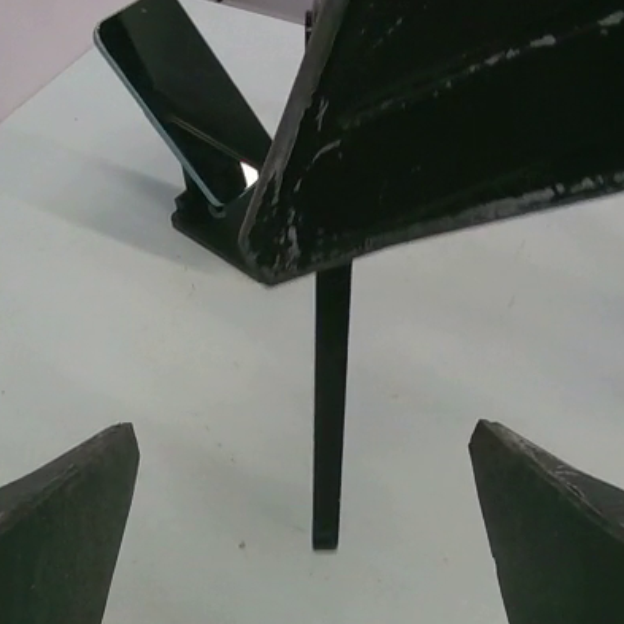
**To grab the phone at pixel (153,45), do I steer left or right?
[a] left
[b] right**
[a] left

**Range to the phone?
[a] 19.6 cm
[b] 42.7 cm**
[b] 42.7 cm

